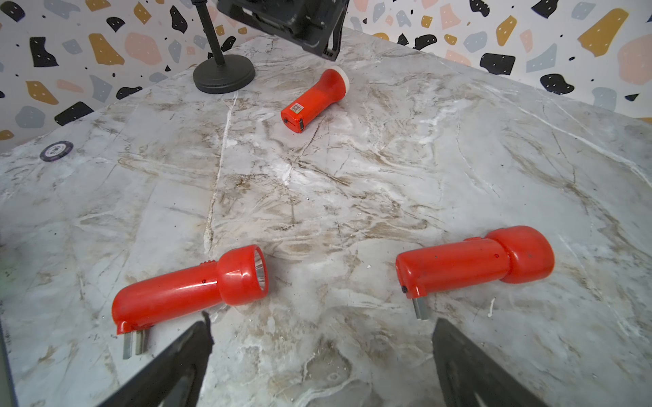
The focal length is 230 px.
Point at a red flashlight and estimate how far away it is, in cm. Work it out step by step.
Pixel: (329, 91)
Opposite edges: (287, 127), (345, 73)
Span in pixels = sqrt((345 - 287)^2 + (127 - 73)^2) = 79 px
True span: about 11.9 cm
Depth = focal length * true span / span in pixels = 230 * 11.9 / 79 = 34.6 cm
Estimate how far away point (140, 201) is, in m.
0.29
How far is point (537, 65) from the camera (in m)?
0.41
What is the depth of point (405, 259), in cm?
19.9
